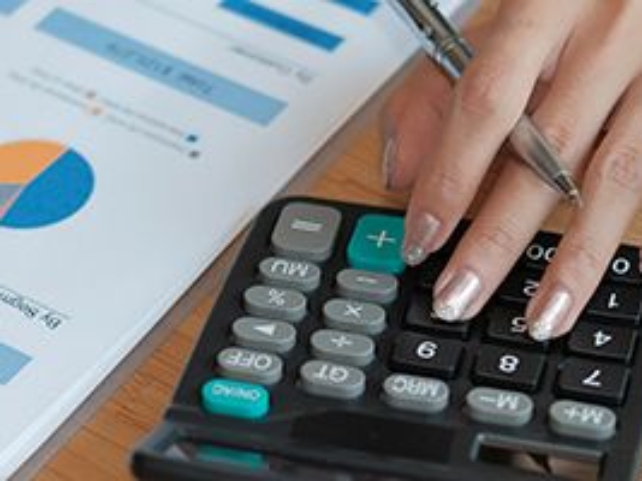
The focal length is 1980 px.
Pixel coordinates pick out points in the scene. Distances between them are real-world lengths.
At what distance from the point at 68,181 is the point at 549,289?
0.66 ft

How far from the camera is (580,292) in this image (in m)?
0.66

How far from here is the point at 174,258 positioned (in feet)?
2.38

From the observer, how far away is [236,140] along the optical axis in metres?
0.78

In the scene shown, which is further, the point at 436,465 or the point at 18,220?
the point at 18,220

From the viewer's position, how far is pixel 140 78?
2.65ft

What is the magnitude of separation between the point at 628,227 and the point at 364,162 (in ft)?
0.37

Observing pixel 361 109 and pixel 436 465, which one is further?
pixel 361 109

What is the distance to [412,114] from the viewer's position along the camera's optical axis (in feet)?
2.52

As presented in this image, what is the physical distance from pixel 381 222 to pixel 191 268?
7 centimetres

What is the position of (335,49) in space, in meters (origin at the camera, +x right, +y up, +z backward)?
(0.01, 0.08, -0.82)

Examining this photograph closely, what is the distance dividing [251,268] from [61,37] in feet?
0.60

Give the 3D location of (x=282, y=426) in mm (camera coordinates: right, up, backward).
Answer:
(-12, -59, -631)

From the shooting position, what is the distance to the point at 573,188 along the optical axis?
0.72m

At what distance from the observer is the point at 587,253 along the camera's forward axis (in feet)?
2.23

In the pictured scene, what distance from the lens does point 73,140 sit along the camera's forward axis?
0.77 meters

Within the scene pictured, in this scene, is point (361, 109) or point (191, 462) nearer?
point (191, 462)

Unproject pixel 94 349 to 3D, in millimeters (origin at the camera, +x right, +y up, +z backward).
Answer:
(-79, -38, -690)

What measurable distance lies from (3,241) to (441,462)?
0.20 m

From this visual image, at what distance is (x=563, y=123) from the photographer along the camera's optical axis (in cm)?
74

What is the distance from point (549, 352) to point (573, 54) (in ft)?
0.49
